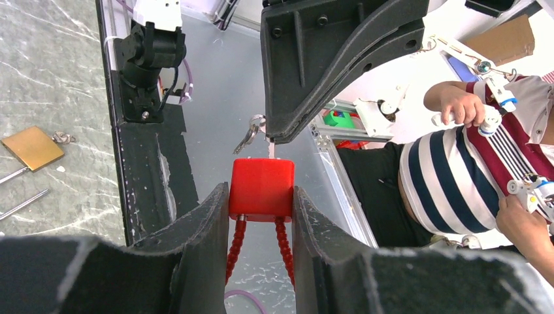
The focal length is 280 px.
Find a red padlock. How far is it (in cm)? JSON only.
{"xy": [262, 181], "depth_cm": 14.5}
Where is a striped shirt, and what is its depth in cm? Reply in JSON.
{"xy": [460, 165], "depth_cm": 81.9}
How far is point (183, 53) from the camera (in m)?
0.491
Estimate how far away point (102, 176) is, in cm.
44.2
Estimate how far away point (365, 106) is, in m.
0.991
